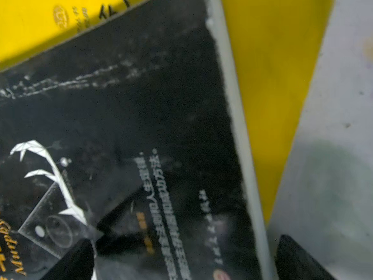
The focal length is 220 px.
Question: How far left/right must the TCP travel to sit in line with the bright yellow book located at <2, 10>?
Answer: left: 8.8 cm

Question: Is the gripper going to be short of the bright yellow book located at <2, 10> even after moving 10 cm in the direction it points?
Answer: no

